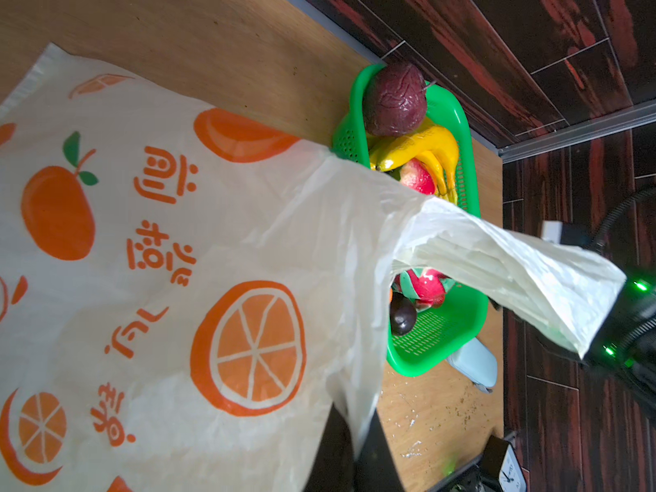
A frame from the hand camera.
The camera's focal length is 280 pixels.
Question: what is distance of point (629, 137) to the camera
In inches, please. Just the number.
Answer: 22.2

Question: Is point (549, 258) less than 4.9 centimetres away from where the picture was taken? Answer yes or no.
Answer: No.

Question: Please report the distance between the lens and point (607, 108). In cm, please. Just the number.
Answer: 55.8

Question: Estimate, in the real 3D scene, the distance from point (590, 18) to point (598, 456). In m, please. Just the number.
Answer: 0.791

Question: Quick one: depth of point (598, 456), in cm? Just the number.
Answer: 54.8

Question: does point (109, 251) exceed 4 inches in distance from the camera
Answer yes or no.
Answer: Yes.

